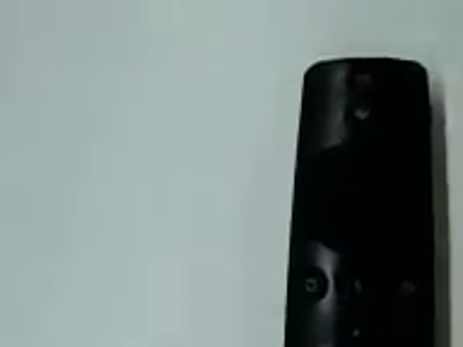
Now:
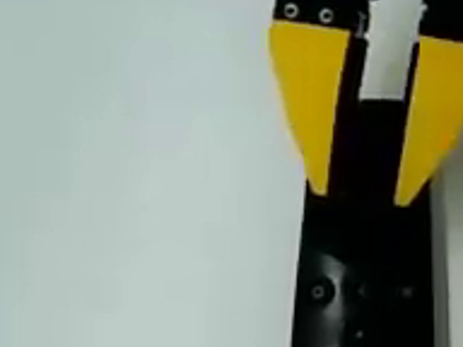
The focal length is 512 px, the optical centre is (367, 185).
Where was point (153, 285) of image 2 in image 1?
[173, 271]
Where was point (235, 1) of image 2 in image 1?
out of view
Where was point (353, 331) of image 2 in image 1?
moved
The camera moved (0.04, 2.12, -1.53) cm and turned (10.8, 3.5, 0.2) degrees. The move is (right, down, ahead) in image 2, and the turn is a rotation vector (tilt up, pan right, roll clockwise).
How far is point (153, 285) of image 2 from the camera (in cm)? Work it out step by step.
Match in image 1: (173, 271)
Lens distortion: too large to triangulate
Depth ~ 15.1 cm
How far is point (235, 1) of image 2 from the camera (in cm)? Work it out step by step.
Match in image 1: out of view, so can't triangulate
Depth ~ 22.1 cm
